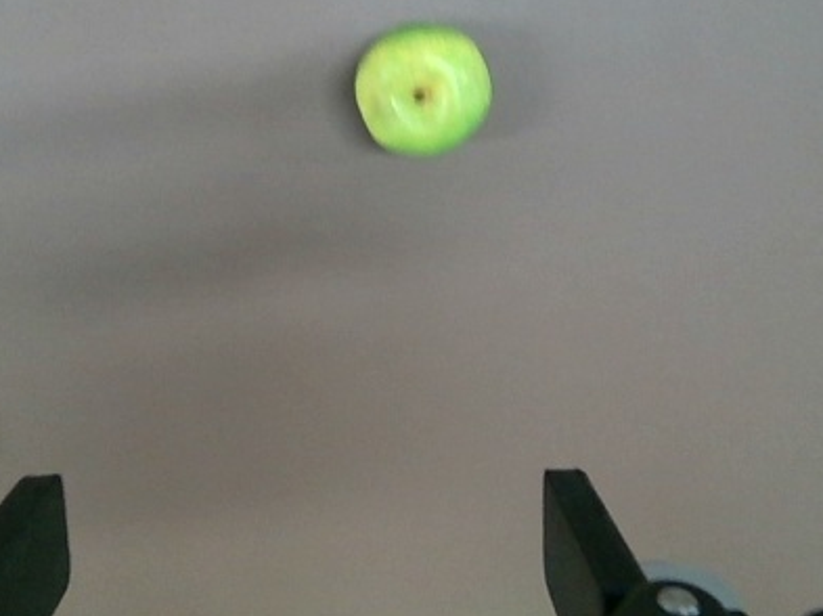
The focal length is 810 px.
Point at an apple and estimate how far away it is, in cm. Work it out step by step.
Location: (421, 82)
Edges: (359, 110), (486, 68)
Size in the image = √((486 - 359)² + (110 - 68)²) = 134 px
Physical size ≈ 7.9 cm
Distance = focal length × physical size / size in the image = 810 × 7.9 / 134 = 47.8 cm
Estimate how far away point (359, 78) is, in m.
0.489
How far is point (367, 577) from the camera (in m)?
0.634
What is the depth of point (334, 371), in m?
0.588
